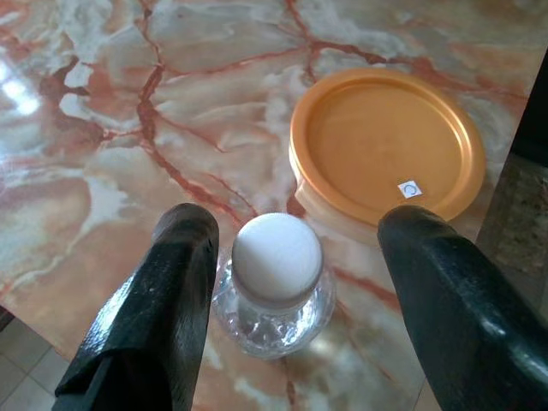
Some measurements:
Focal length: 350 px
The white cap at <277, 254> appears at a camera distance of ten centimetres.
Measured from the camera, the orange-lidded container at <387, 145> is twenty-three centimetres away.
The orange-lidded container at <387, 145> lies at a distance from the white cap at <277, 254> of about sixteen centimetres.
